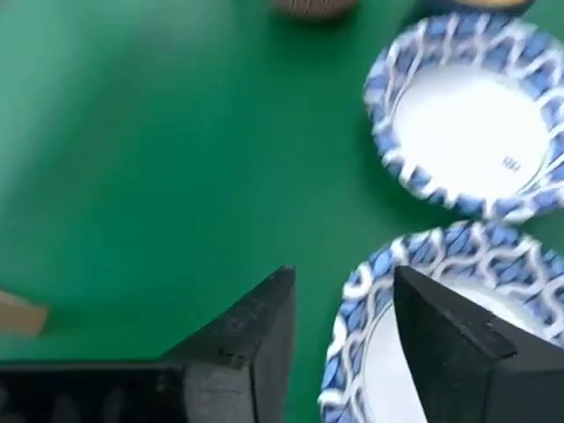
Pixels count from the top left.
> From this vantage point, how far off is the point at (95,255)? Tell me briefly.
Close to 0.316m.
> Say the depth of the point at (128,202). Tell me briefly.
Maybe 0.325m.
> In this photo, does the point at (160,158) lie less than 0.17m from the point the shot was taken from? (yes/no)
No
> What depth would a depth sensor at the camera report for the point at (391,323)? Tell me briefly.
About 0.269m.
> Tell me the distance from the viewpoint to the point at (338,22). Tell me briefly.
It's roughly 0.374m from the lens.
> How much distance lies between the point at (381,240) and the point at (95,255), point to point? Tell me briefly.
Around 0.229m.
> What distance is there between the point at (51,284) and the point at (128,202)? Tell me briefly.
Straight line: 0.086m.
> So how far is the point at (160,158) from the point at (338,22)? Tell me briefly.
Somewhere around 0.217m.
